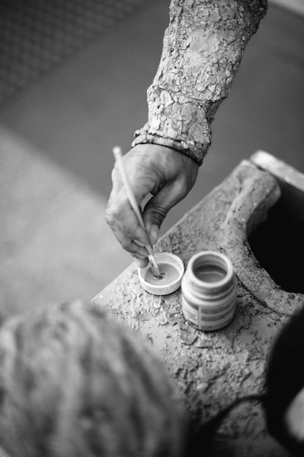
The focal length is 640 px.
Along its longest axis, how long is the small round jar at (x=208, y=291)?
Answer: Looks like 0.08 m.
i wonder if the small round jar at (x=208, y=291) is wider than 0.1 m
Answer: No.
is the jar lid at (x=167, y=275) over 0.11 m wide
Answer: No.
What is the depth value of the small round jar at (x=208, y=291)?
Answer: About 0.60 m from the camera.
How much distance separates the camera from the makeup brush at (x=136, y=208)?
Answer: Estimated at 0.63 m.
